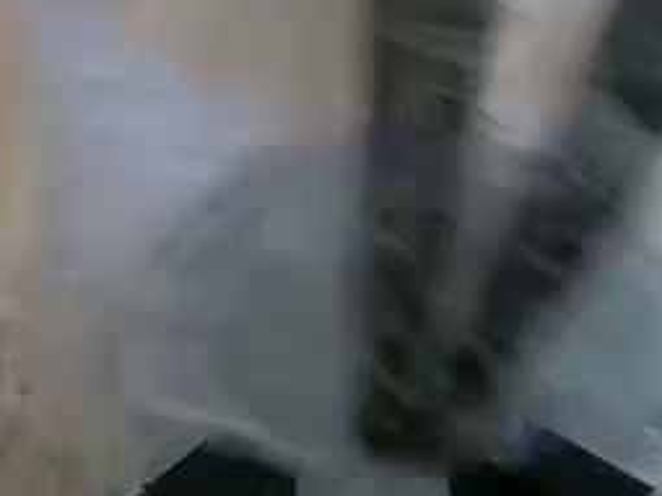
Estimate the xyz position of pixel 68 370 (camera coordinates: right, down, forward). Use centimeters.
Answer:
(-6.4, 3.0, 20.2)

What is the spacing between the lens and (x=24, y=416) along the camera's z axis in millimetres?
197

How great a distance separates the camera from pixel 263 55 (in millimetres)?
257

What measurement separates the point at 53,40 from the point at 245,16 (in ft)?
0.194

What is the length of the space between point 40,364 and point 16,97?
3.38 inches

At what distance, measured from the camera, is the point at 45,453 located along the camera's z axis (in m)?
0.192

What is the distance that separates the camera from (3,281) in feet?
0.702

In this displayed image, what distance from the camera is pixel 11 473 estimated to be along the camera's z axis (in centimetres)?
19.0

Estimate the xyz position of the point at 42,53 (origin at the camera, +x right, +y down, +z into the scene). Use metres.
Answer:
(-0.087, -0.058, 0.252)

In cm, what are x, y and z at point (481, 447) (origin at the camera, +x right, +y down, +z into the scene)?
(1.6, 2.2, 9.1)

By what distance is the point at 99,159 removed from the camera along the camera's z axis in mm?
233

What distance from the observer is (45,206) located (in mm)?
226

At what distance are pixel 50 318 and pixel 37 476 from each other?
4.1 centimetres

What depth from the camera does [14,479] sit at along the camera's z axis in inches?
7.44

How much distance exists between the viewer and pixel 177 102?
0.245m
